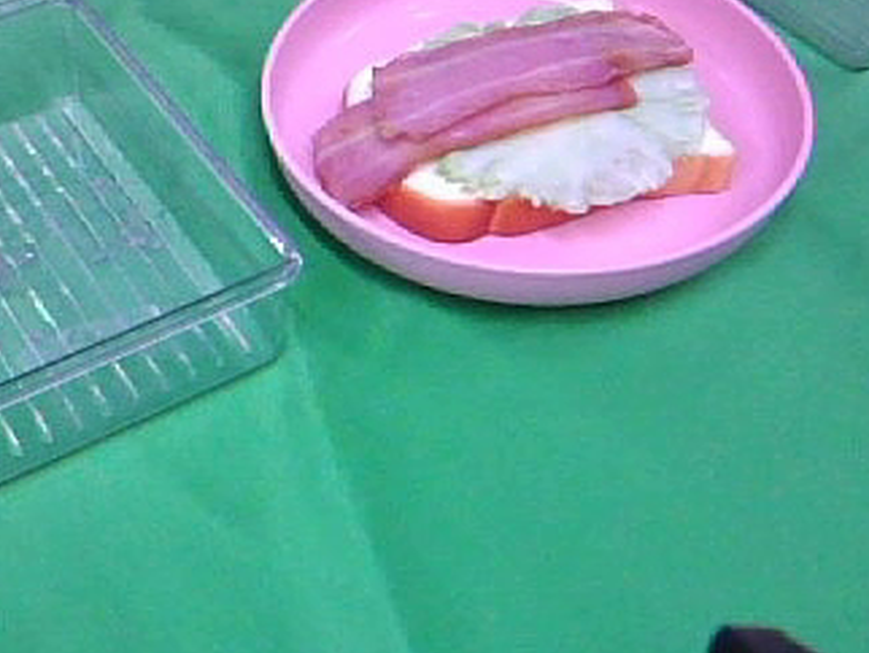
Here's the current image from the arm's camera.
How long is the bacon at (430, 87) in reality? Roughly is fine. Reply in plain English. Approximately 124mm.
Find the distance between the bacon at (430, 87) and the camera. Roughly is fine. Reply in plain English. I'd say 516mm.
Roughly how far is the plate at (389, 4) from the bacon at (430, 87) in the actual scene? Roughly is fine. Reply in plain English. Estimated: 82mm.
